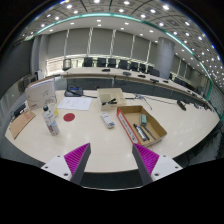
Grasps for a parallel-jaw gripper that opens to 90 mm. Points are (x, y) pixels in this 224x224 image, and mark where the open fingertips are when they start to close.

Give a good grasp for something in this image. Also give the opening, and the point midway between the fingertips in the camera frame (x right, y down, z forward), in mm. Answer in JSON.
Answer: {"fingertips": [[41, 115], [52, 108]], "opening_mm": 82, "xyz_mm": [-339, 2, 358]}

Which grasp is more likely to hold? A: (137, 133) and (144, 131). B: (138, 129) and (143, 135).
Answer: A

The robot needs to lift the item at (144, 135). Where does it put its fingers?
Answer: [[136, 133], [145, 131]]

